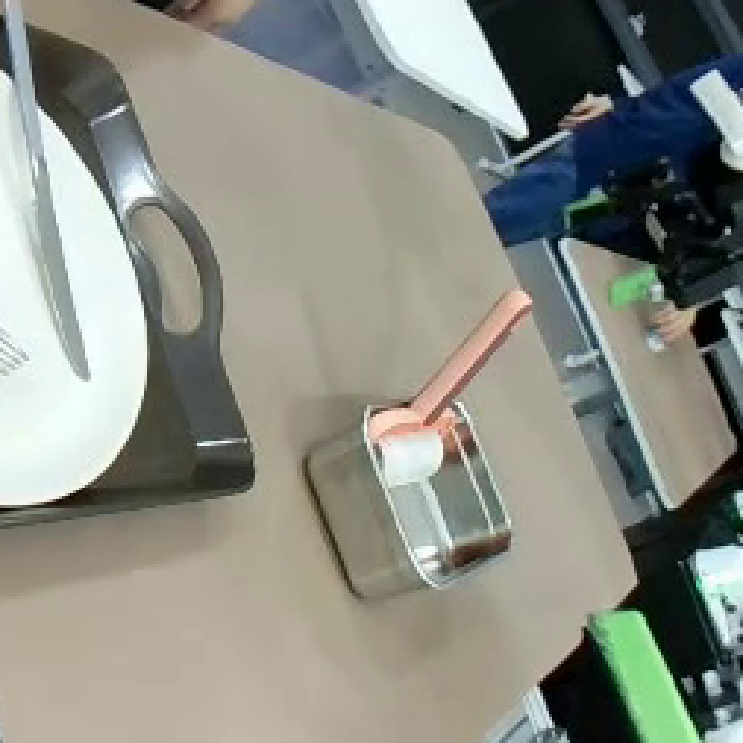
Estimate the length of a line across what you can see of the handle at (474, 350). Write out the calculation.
Real span ~ 10.8 cm
Edges: (417, 418), (524, 293)
Span in the image = sqrt((524 - 417)**2 + (418 - 293)**2) = 165 px
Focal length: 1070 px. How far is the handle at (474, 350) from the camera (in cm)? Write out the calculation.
Distance = focal length * real span / span in the image = 1070 * 10.8 / 165 = 70.0 cm
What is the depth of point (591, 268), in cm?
230.3
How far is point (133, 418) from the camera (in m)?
0.521
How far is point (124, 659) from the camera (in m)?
0.481
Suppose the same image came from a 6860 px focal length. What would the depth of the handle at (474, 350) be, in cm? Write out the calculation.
Distance = focal length * real span / span in the image = 6860 * 10.8 / 165 = 449.0 cm
